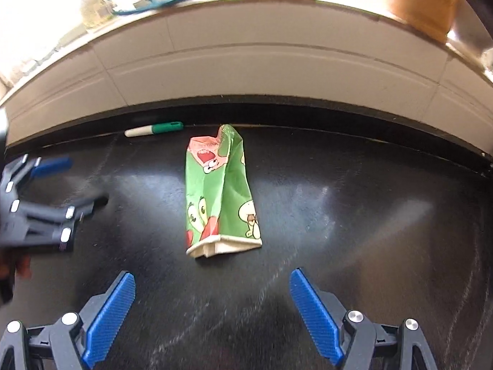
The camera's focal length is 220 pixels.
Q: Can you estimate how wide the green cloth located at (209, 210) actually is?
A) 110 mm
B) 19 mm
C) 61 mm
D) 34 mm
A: C) 61 mm
